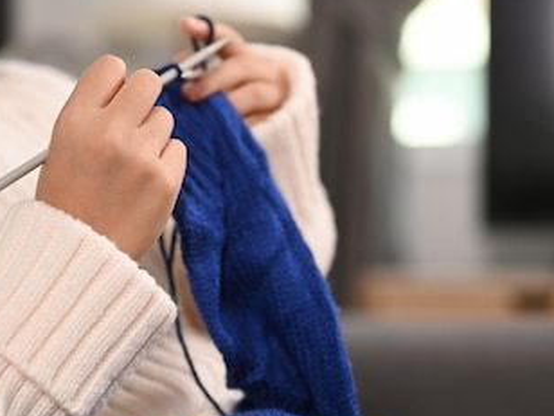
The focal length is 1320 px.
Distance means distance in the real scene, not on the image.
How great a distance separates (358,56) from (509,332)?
1.59 m

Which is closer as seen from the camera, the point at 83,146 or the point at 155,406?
the point at 83,146

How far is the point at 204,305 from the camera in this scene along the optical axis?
95 cm

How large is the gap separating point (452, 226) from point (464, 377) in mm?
1958

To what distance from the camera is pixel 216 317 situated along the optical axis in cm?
95

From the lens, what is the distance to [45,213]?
0.80 meters

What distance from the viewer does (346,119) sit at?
2879mm

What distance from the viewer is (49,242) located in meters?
0.79

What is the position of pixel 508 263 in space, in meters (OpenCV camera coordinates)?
(0.56, 0.13, 3.21)

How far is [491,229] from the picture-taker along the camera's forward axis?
3049 millimetres

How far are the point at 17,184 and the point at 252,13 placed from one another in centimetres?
132

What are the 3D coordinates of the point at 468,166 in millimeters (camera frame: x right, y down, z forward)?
(471, -102, 3265)

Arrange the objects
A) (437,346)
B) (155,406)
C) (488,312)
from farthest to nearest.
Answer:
(488,312) → (437,346) → (155,406)

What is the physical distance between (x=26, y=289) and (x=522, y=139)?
2308 millimetres

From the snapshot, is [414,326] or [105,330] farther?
[414,326]

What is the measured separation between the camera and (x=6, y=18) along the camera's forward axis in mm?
2999

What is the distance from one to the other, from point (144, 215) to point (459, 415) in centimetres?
63

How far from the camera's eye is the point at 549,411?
4.38 feet

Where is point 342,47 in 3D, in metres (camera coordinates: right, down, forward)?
(0.15, -0.35, 2.93)

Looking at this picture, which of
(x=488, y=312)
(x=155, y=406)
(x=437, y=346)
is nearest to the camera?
(x=155, y=406)

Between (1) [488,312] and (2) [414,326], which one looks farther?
(1) [488,312]

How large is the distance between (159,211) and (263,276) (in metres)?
0.19

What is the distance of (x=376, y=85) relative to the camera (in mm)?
2946
